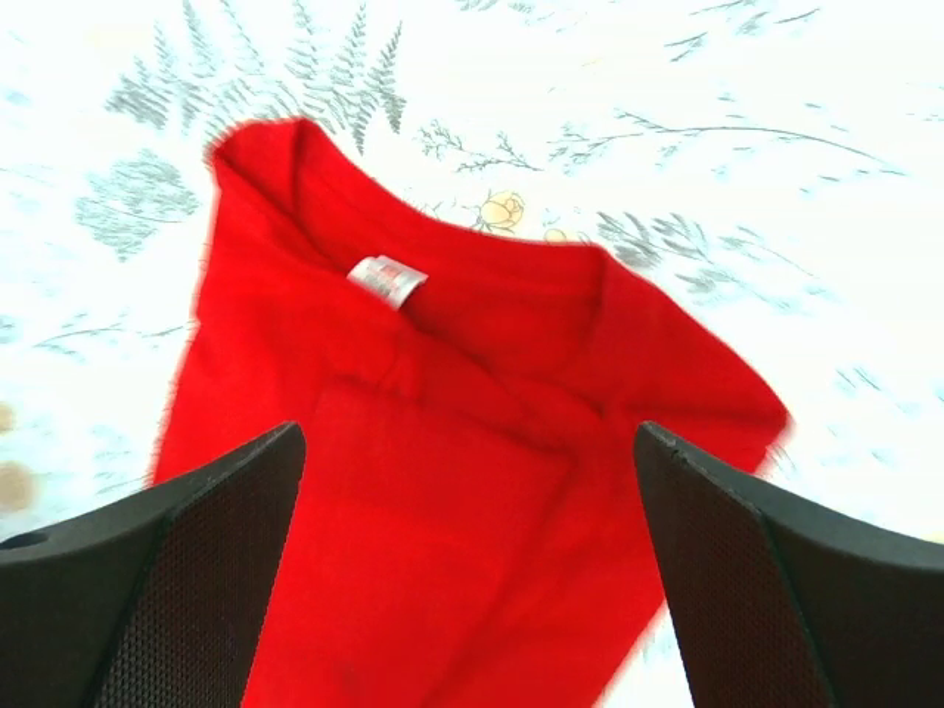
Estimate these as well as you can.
Operator: Tell me if the white label is wider than 4 centimetres. (Y/N)
Robot: N
Operator: Give me the range from the camera to the white label. Report lengths in centimeters. A rough figure will do. Say it as you would aloud.
Robot: twenty-seven centimetres
Operator: How long is the white label, as best you can tell? Report lengths in centimeters. A rough figure will do. Say it as you would aloud.
Robot: three centimetres
Operator: I'm wondering how far the white label at (388,279) is from the red cloth at (469,561). Report lengths in centimeters. A rough figure will do. Say it as you would aloud.
Robot: thirteen centimetres
